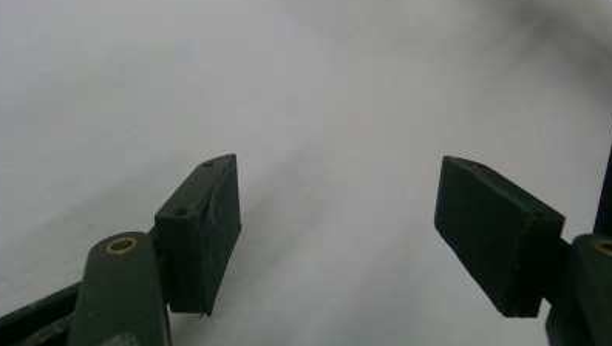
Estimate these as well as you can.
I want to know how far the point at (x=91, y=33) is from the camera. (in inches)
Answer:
about 5.8 inches
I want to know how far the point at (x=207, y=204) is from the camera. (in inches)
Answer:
about 2.9 inches
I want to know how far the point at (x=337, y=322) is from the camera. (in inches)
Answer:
about 5.1 inches
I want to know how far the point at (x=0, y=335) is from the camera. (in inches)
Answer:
about 2.1 inches
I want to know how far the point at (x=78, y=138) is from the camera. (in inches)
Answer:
about 4.9 inches
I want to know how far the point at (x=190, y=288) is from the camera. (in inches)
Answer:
about 2.7 inches
